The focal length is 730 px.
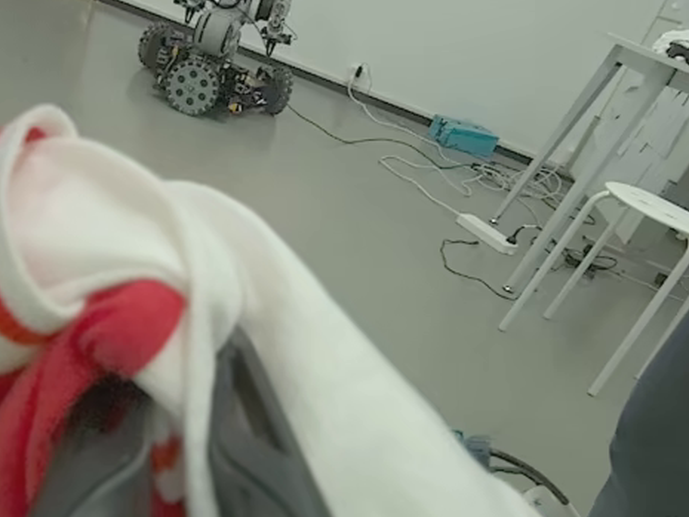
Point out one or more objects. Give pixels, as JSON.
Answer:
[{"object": "white stool", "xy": [667, 217]}]

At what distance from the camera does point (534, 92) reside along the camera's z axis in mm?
3706

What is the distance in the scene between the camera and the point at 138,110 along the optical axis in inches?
100.09

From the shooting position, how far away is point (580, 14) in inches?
139.99

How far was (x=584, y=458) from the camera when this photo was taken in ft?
5.680

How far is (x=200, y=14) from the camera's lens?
2767mm

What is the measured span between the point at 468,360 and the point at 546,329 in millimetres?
470

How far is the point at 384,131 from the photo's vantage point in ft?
11.580

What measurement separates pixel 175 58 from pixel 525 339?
1.585 meters

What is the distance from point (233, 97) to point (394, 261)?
102.0 centimetres

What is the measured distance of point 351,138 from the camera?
3244 mm

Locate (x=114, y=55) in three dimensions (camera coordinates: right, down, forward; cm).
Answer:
(-96.6, -88.2, 301.6)

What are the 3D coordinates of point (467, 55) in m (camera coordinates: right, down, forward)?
(0.546, -0.943, 3.665)

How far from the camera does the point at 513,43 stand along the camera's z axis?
3.632m

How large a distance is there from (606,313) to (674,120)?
2.624ft
